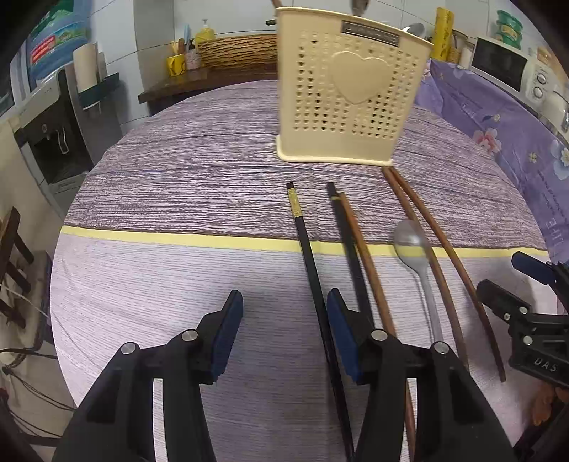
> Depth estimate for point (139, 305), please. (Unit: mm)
117 millimetres
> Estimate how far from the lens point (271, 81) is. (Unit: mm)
438 millimetres
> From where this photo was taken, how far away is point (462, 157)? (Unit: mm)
269 millimetres
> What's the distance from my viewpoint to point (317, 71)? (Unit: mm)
136 millimetres
